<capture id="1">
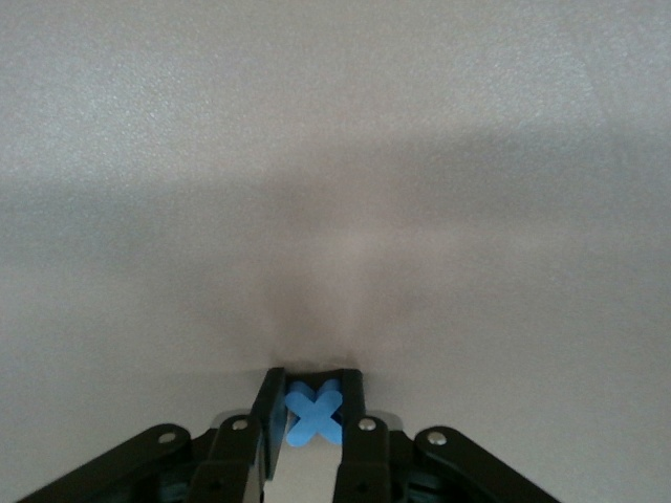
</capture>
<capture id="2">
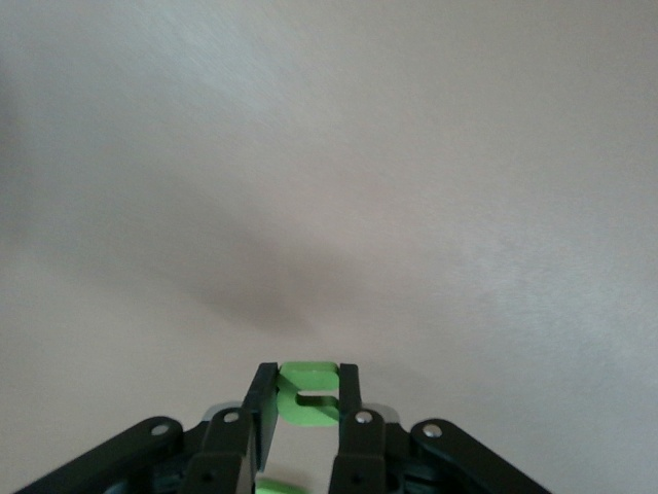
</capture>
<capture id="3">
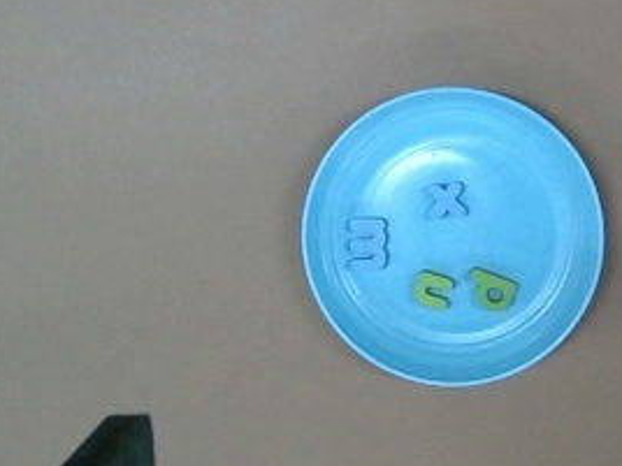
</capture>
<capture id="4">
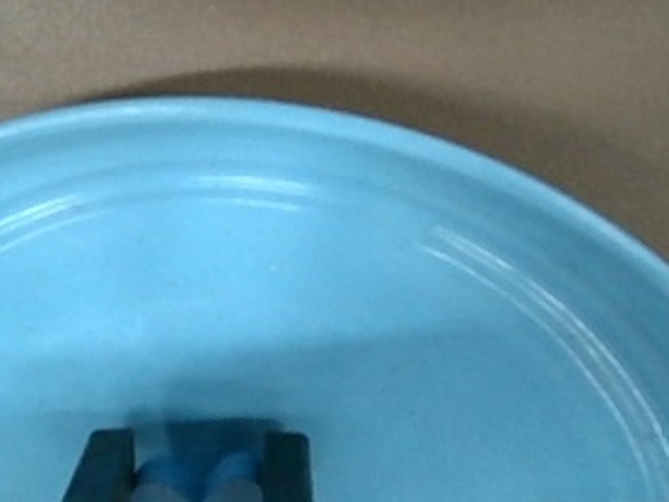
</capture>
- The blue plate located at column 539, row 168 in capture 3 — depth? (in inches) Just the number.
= 23.3
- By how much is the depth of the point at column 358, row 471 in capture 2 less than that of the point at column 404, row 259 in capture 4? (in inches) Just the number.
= 2.6
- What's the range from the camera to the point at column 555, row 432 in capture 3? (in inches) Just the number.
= 24.5
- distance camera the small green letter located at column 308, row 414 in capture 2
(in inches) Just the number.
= 6.0
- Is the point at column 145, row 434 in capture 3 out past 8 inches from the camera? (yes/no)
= no
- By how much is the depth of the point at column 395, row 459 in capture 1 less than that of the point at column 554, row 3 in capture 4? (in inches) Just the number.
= 1.4
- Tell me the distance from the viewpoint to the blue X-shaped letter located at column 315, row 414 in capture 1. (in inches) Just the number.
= 6.0
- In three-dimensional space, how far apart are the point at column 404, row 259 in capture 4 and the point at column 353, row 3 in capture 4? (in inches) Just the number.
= 1.6
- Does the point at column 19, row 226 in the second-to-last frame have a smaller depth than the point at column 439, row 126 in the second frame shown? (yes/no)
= no
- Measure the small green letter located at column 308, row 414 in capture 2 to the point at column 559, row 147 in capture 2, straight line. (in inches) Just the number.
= 6.6
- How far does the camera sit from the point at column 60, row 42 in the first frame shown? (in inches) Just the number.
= 5.0
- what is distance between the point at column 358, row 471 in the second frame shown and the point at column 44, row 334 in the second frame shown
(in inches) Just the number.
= 8.6
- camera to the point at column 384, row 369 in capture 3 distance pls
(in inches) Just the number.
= 25.2
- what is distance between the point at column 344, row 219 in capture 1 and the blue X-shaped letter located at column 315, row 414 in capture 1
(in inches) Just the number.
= 2.9
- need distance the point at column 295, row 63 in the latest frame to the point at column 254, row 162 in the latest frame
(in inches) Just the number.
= 0.7
